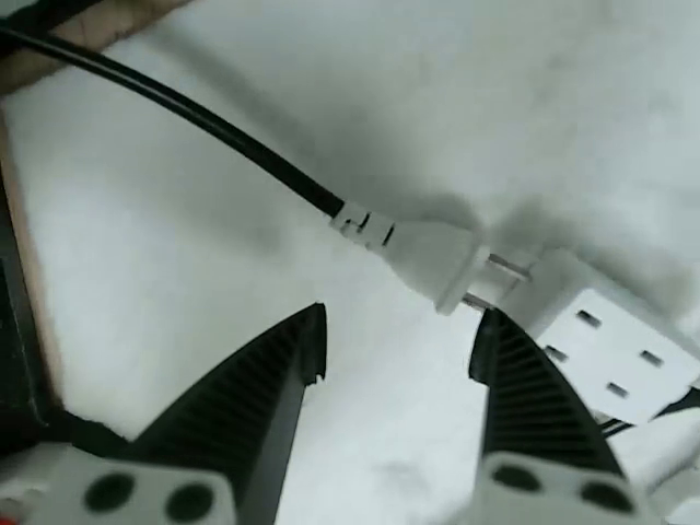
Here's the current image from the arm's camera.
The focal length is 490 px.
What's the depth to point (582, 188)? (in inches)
5.7
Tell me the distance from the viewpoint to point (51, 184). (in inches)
5.3
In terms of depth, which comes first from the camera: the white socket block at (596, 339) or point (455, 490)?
white socket block at (596, 339)
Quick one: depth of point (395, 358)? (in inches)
6.5
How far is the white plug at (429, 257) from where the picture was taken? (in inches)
5.8
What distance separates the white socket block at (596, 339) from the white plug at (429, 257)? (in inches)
2.5
